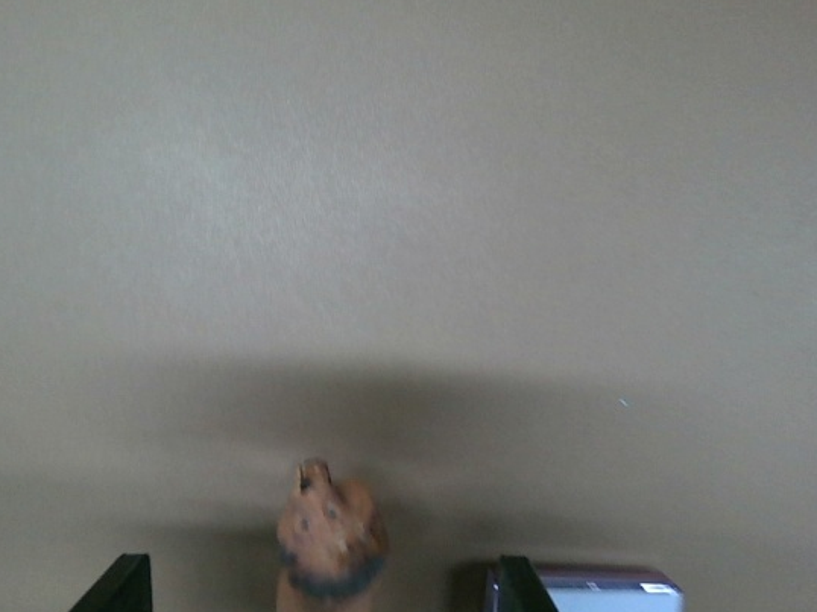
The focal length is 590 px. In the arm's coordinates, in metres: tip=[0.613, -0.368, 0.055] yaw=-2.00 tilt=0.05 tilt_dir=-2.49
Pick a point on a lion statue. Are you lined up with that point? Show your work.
Lion statue: at (325, 576)
Spot straight below the gripper: (326, 569)
Gap right in the image ≈ 0.000 m
Gap up in the image ≈ -0.001 m
Image right, in the arm's axes = (cos(yaw), sin(yaw)) = (cos(-2.00), sin(-2.00)) = (-0.416, -0.909)
Image up, in the arm's axes = (-sin(yaw), cos(yaw)) = (0.909, -0.416)
Move = gap right · image right + gap up · image up = 0.000 · (-0.416, -0.909) + (-0.001) · (0.909, -0.416) = (-0.001, 0.000) m
Goal = tip + move = (0.613, -0.368) + (-0.001, 0.000) = (0.612, -0.368) m
Distance to move = √((-0.001)² + 0.000²) = 0.001 m
Lined up (within 0.02 m)? 0.001 < 0.02, so yes
